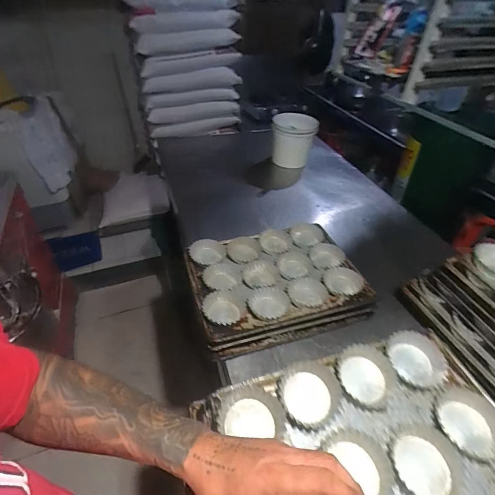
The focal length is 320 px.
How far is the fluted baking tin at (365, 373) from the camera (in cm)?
54.4
